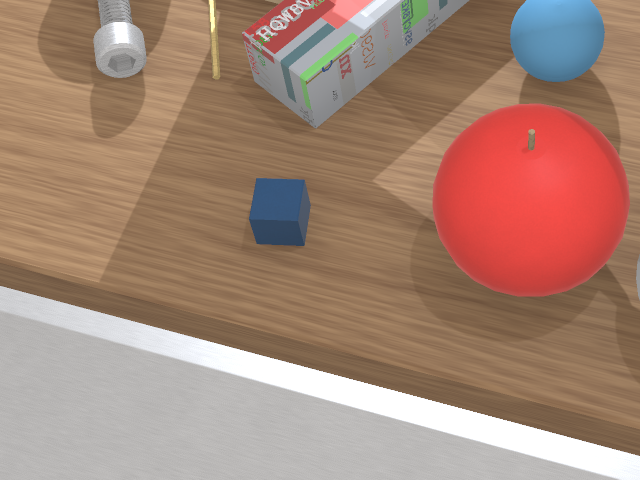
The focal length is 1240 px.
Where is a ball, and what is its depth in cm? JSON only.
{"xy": [557, 38], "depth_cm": 54.9}
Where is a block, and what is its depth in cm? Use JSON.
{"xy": [280, 211], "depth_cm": 53.7}
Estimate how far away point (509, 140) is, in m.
0.479
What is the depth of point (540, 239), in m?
0.470
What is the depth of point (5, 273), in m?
0.579
